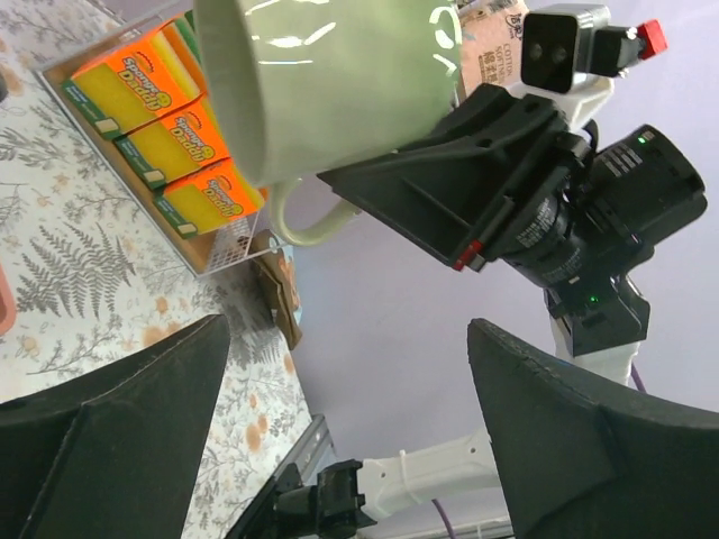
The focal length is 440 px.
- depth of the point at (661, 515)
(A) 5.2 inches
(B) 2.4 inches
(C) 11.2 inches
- B
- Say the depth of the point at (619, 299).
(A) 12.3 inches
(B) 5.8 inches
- A
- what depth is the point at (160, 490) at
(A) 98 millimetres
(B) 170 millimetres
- A
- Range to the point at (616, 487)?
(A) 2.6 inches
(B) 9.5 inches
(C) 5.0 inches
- A
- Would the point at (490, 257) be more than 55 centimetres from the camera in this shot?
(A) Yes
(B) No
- B
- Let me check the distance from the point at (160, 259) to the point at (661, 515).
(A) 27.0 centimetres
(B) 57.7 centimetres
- B
